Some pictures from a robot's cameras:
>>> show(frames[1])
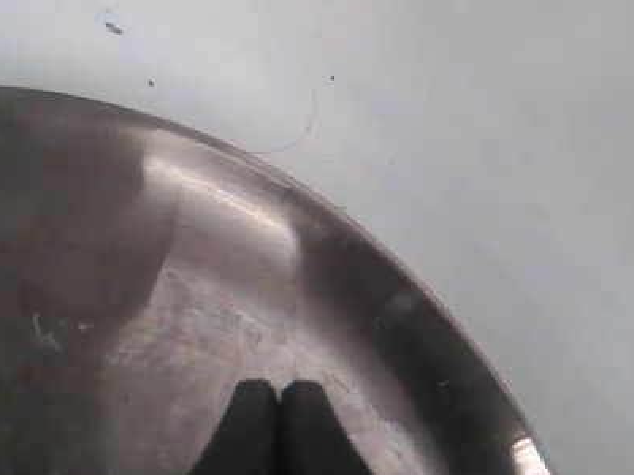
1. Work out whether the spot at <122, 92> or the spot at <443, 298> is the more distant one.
The spot at <443, 298>.
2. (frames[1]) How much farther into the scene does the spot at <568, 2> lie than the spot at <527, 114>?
9.1 cm.
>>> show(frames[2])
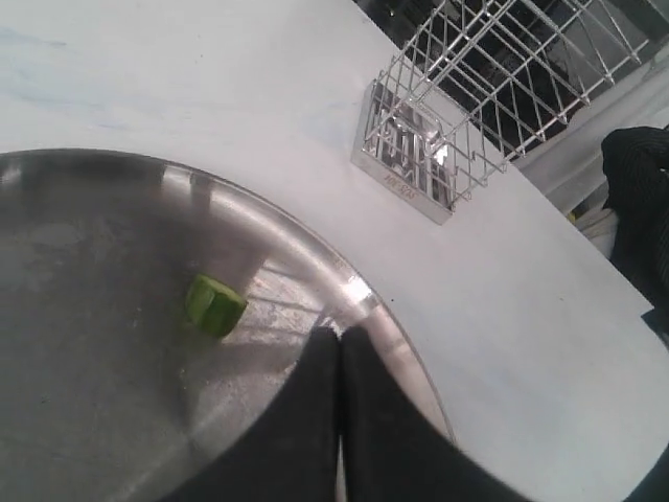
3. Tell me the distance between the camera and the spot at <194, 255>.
25.4 cm.
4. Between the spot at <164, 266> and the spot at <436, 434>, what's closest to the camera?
The spot at <436, 434>.
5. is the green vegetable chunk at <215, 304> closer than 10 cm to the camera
No.
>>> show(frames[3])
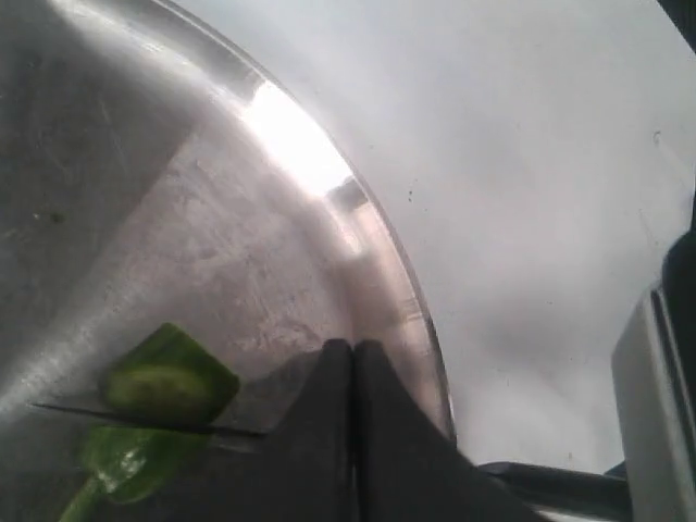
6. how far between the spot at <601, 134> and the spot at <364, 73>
19.8 cm.
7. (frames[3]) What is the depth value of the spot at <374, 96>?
23.3 cm.
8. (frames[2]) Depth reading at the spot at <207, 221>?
27.4 cm.
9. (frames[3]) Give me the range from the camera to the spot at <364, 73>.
23.6 cm.
